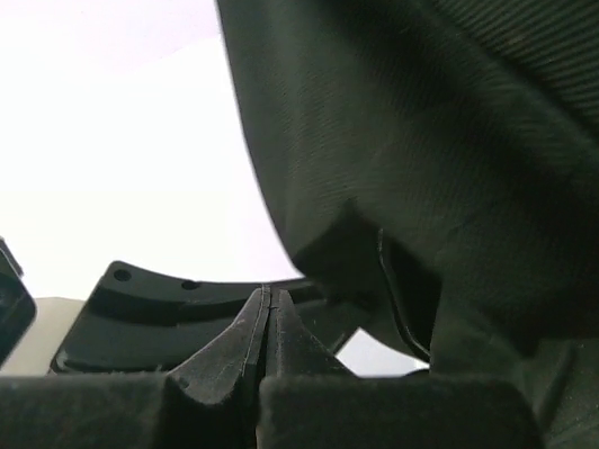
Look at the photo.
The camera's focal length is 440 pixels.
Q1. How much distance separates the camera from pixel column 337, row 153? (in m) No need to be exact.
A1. 0.13 m

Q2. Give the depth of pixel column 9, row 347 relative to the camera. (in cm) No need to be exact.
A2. 18 cm

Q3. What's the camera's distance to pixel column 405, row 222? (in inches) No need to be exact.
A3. 5 in

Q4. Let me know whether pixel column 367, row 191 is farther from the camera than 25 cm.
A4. no

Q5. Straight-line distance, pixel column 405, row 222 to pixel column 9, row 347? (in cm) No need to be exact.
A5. 18 cm

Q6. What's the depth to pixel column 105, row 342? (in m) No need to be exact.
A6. 0.17 m

